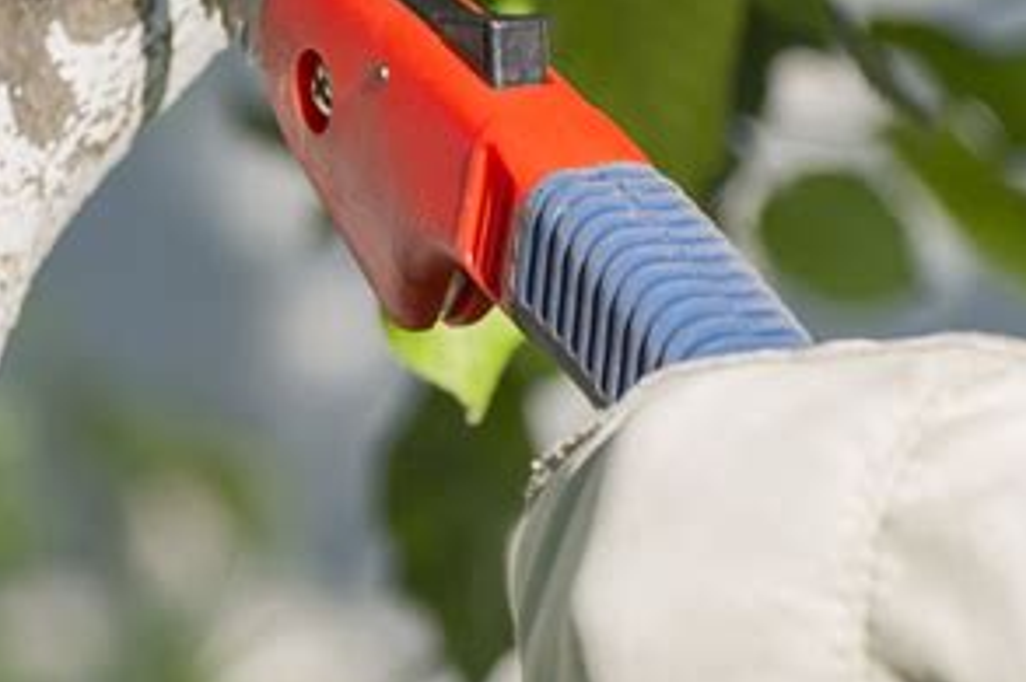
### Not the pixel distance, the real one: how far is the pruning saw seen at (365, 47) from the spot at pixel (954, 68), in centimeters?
Around 39.2 cm.

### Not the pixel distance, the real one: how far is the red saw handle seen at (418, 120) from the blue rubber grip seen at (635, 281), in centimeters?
Around 12.4 cm.

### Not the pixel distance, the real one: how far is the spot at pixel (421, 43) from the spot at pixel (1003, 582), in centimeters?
Around 32.6 cm.

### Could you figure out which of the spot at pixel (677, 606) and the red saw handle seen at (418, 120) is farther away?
The red saw handle seen at (418, 120).

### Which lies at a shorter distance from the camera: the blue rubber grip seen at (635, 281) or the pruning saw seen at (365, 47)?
The blue rubber grip.

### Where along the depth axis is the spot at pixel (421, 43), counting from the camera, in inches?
Around 43.7 in.

